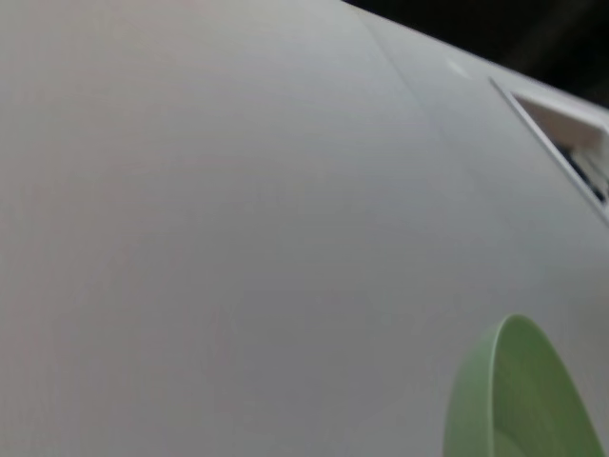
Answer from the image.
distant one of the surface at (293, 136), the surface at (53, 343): The surface at (293, 136).
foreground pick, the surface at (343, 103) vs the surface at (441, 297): The surface at (441, 297).
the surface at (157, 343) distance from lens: 30 centimeters.
